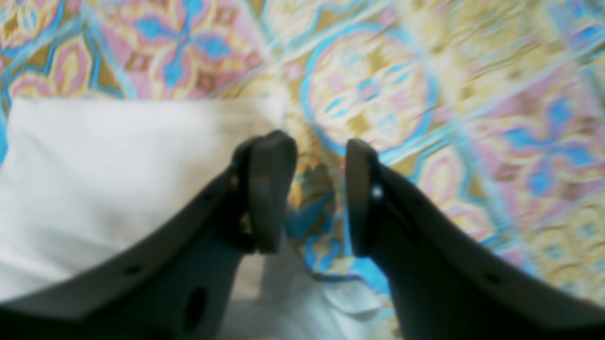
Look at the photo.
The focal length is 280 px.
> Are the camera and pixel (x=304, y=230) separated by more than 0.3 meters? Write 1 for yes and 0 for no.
0
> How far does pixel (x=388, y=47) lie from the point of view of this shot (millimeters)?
Approx. 179 millimeters
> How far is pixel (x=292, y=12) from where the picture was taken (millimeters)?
Approx. 180 millimeters
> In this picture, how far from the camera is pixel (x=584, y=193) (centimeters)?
Approx. 17.6 centimeters
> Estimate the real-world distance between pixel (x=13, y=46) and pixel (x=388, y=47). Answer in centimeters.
Approx. 24.4 centimeters
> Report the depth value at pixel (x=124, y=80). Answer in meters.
Approx. 0.182 meters
